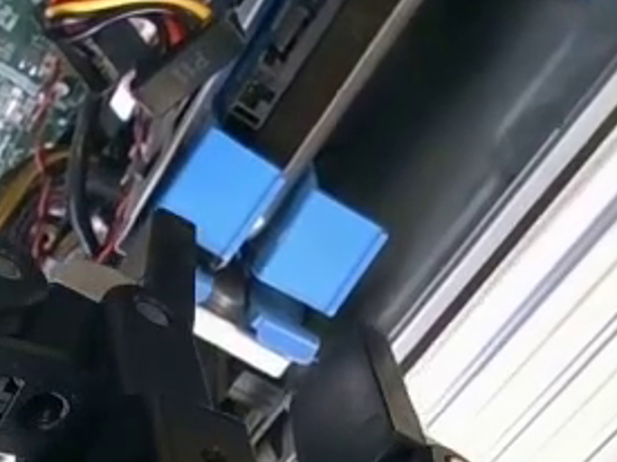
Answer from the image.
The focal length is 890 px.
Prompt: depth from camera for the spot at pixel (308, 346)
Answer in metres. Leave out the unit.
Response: 0.219

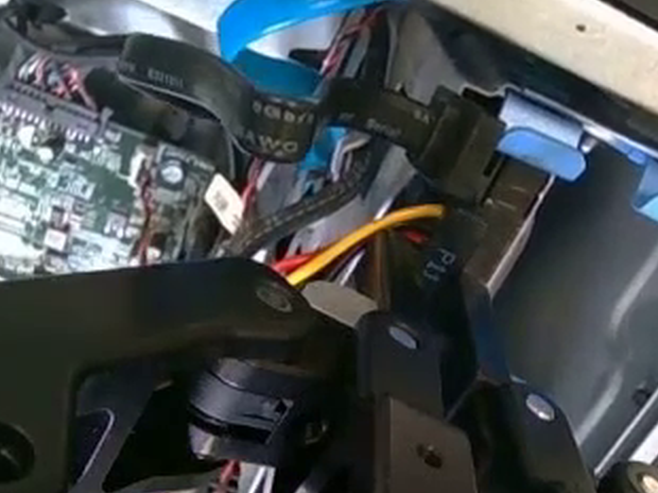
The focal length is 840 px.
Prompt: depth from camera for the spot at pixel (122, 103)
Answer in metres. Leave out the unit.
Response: 0.287

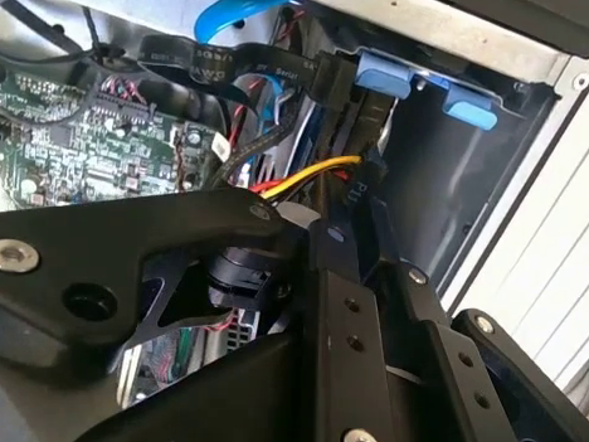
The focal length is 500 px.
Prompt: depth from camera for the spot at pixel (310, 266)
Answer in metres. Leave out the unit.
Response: 0.104

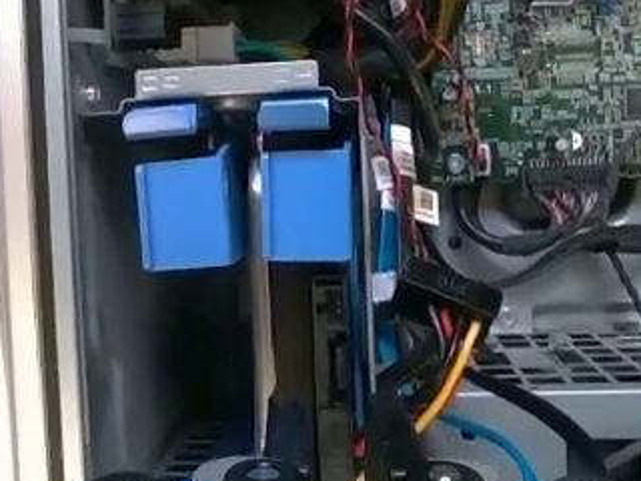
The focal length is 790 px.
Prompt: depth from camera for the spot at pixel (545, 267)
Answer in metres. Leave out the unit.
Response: 0.324

